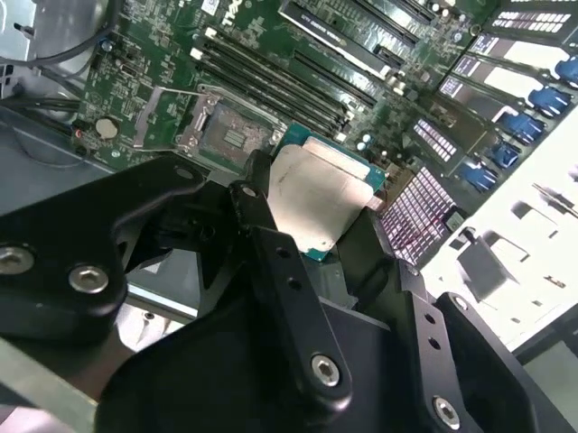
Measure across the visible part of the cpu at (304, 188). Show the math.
Actual size ≈ 4.3 cm
Edges: (270, 168), (355, 219)
Size in pixels = sqrt((355 - 270)^2 + (219 - 168)^2) = 99 px
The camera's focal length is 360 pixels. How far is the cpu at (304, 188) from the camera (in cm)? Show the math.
Depth = focal length * actual size / size in pixels = 360 * 4.3 / 99 = 15.6 cm
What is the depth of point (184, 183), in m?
0.10
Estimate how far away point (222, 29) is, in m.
0.31
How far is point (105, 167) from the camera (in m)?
0.37
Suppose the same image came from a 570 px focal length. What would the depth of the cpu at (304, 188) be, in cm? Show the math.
Depth = focal length * actual size / size in pixels = 570 * 4.3 / 99 = 24.8 cm
